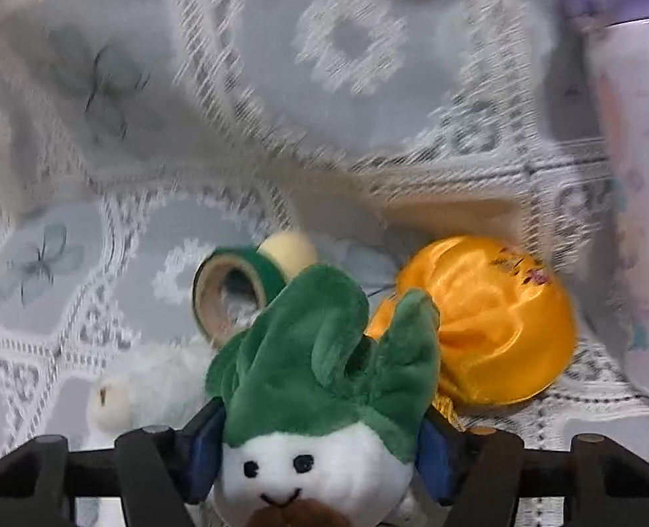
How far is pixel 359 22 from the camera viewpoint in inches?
7.22

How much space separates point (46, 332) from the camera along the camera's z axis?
26.7cm

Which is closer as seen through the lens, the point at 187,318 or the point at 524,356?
the point at 524,356

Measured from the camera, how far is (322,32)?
185 millimetres

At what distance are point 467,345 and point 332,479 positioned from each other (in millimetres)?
92

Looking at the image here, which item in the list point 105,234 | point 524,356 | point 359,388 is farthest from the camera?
point 105,234

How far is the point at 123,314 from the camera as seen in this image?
267 mm

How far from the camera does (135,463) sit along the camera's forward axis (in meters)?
0.079

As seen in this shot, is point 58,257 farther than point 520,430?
Yes

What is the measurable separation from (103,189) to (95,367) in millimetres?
109

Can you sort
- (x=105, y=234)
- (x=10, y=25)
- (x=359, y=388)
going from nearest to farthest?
(x=359, y=388) < (x=10, y=25) < (x=105, y=234)

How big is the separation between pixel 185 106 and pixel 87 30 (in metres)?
0.062

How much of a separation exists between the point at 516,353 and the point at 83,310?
0.781ft

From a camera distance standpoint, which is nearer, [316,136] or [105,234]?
[316,136]

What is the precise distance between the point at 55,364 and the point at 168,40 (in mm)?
186

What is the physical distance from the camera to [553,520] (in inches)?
6.08

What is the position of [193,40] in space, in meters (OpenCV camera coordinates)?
(-0.054, -0.093, 0.188)

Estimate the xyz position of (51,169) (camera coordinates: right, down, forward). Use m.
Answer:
(-0.174, -0.062, 0.282)

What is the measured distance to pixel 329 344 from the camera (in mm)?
115

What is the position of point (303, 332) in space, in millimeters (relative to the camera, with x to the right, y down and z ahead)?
(-5, 16, 118)

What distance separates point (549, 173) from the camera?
0.630 feet

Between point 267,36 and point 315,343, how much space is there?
13.3cm

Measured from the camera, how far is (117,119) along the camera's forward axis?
0.743 ft
